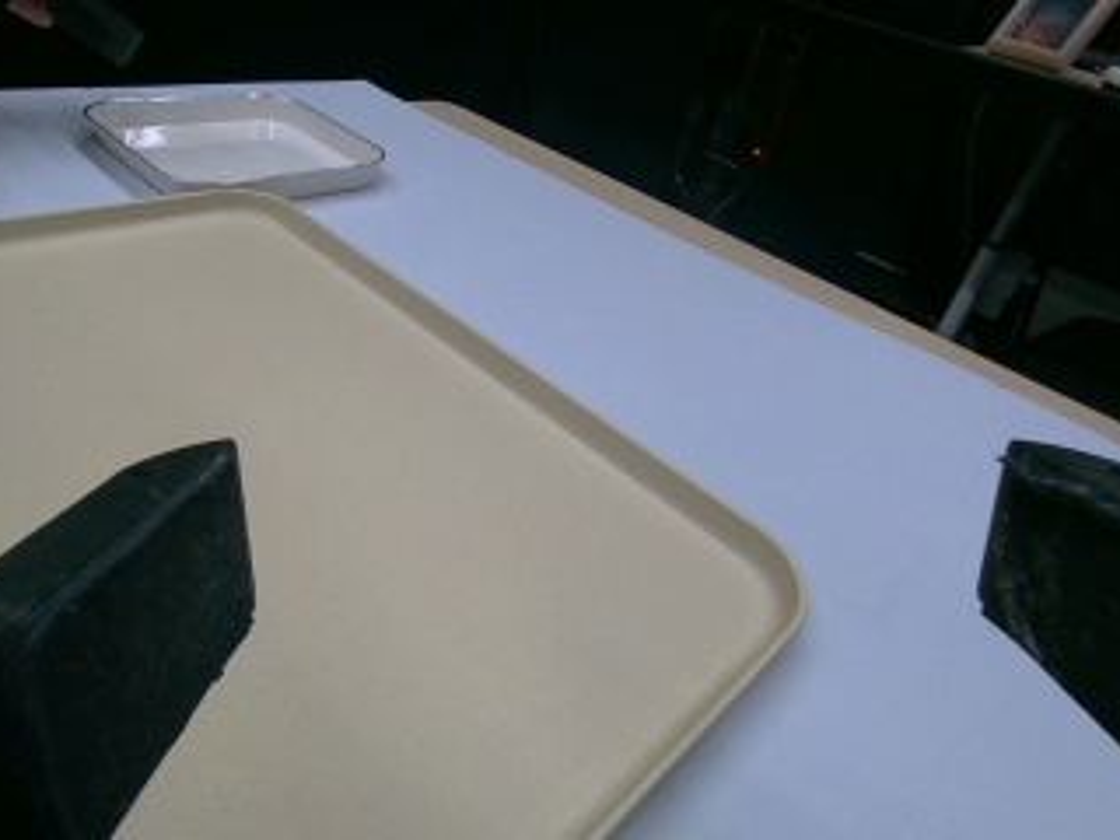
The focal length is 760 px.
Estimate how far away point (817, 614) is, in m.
0.27
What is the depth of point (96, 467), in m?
0.26
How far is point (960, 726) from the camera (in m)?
0.24
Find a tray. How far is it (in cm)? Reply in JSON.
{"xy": [253, 141], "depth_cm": 53.5}
